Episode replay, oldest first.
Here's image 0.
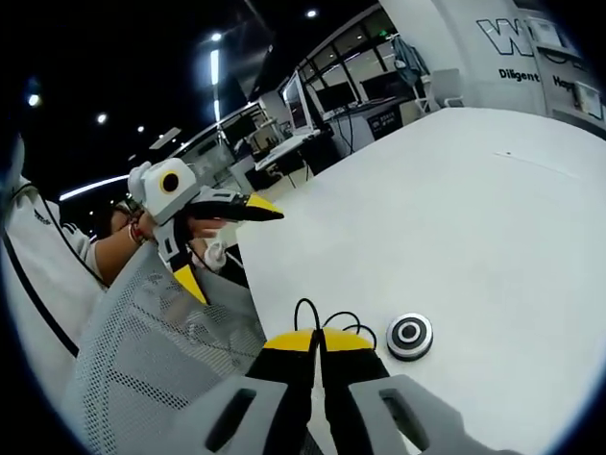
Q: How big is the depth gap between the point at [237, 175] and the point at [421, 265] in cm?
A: roughly 355.9cm
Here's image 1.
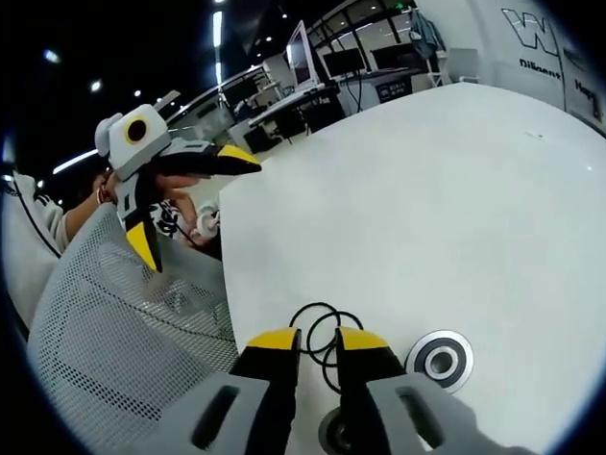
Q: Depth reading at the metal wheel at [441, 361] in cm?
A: roughly 7.4cm
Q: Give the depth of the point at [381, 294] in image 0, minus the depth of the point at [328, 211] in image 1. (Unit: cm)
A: -3.5cm
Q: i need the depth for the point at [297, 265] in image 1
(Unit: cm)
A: roughly 20.1cm
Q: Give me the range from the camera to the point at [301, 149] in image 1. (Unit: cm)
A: roughly 45.4cm
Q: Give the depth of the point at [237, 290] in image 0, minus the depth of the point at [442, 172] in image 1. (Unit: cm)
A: 11.9cm
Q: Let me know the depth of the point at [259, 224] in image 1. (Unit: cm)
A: roughly 28.7cm
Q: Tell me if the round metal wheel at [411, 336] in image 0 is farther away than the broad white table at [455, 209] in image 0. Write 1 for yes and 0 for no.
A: 0
